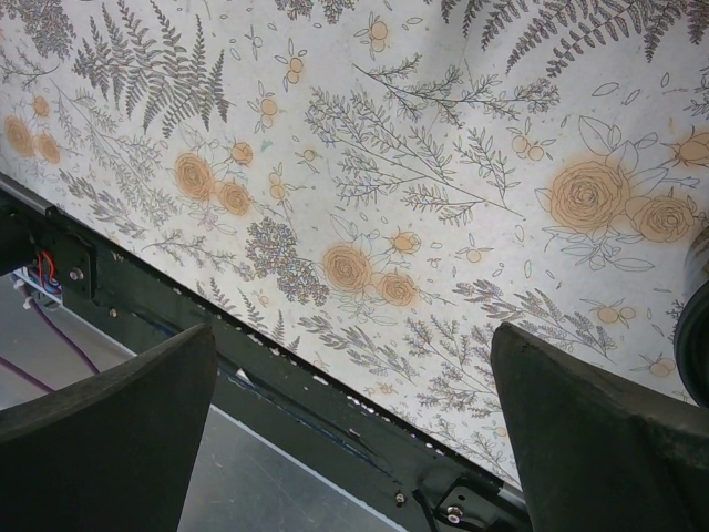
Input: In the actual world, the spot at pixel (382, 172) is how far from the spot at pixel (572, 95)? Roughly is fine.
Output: 12 cm.
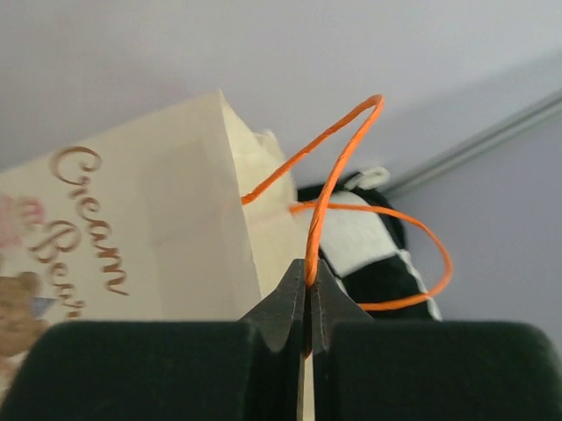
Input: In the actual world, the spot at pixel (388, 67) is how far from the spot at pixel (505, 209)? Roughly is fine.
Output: 44 cm.
